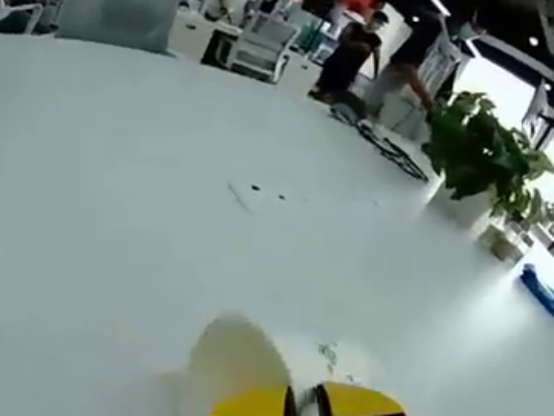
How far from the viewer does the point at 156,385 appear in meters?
0.15

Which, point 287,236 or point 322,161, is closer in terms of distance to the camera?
point 287,236

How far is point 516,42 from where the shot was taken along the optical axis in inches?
146.23

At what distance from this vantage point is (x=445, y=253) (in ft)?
1.65

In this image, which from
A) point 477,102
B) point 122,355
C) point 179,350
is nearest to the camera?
point 122,355

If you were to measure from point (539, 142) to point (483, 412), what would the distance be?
2.29 meters

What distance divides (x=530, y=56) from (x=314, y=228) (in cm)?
581.1

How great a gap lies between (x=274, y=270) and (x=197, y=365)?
16.7 cm

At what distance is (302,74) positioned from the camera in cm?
299.2

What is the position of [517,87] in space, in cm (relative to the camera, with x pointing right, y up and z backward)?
(409.5, 220.4, -421.7)

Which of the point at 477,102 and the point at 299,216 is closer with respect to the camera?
the point at 299,216

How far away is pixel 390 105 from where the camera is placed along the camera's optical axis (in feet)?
4.52

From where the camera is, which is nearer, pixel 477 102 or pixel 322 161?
pixel 322 161

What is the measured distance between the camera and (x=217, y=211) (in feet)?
1.02

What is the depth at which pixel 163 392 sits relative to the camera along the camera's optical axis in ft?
0.50

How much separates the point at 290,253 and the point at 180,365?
0.16 m

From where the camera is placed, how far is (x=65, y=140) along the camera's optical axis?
0.29 meters

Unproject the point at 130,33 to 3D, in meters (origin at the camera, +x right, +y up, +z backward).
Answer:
(-0.558, 0.657, -1.003)

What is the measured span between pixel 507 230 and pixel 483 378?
543mm

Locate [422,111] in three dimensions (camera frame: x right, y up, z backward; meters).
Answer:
(0.678, 0.467, -1.386)

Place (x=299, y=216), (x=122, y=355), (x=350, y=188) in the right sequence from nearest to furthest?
1. (x=122, y=355)
2. (x=299, y=216)
3. (x=350, y=188)

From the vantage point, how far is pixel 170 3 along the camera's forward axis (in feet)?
3.41

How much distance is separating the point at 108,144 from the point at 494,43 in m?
6.11
